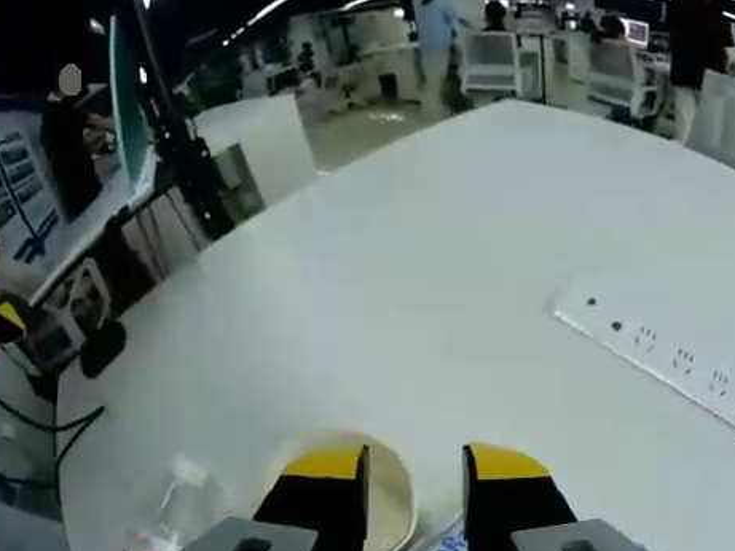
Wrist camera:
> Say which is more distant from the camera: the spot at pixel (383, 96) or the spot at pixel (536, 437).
spot at pixel (383, 96)
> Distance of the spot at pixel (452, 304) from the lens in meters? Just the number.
0.29
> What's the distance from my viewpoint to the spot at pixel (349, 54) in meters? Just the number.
4.05
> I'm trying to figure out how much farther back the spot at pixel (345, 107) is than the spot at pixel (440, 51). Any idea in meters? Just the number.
1.63
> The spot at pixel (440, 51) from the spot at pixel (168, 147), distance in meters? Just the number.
3.06
